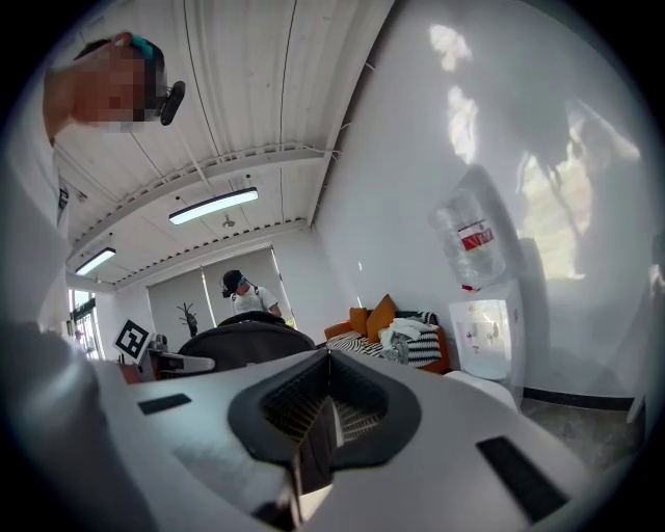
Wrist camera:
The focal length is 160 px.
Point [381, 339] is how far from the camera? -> about 1.32 m
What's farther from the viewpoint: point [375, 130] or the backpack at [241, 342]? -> point [375, 130]
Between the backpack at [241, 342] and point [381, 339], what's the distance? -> about 1.31 m
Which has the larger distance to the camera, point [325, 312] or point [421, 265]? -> point [325, 312]
